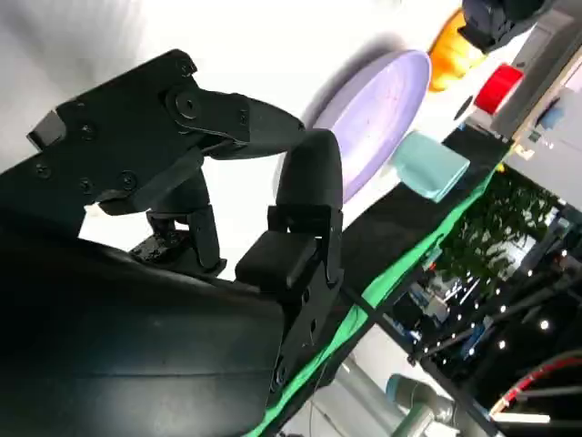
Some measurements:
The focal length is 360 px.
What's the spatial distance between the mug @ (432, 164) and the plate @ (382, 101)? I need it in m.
0.190
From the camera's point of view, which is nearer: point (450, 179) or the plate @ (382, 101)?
plate @ (382, 101)
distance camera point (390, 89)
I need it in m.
0.366
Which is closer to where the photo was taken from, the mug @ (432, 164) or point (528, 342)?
mug @ (432, 164)
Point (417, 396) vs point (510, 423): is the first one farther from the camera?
Nope.
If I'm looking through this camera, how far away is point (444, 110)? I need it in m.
0.623
